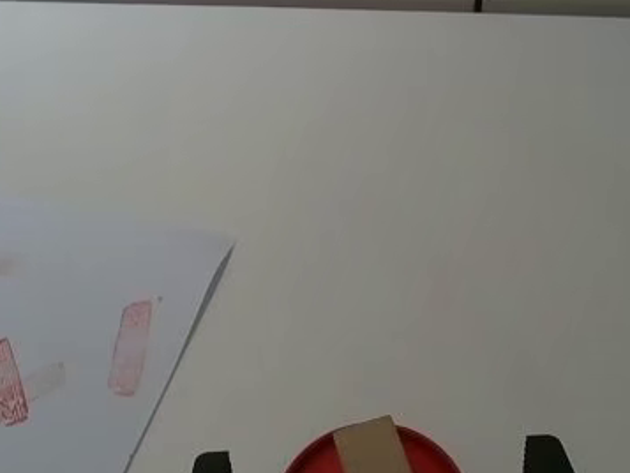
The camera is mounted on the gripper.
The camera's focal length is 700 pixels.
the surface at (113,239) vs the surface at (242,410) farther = The surface at (113,239).
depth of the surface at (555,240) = 0.291 m.
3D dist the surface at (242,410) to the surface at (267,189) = 0.112 m.
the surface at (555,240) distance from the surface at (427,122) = 0.091 m.
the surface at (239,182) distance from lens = 0.332 m.
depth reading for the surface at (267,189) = 0.327 m.
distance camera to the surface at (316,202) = 0.319 m.
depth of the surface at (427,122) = 0.343 m.
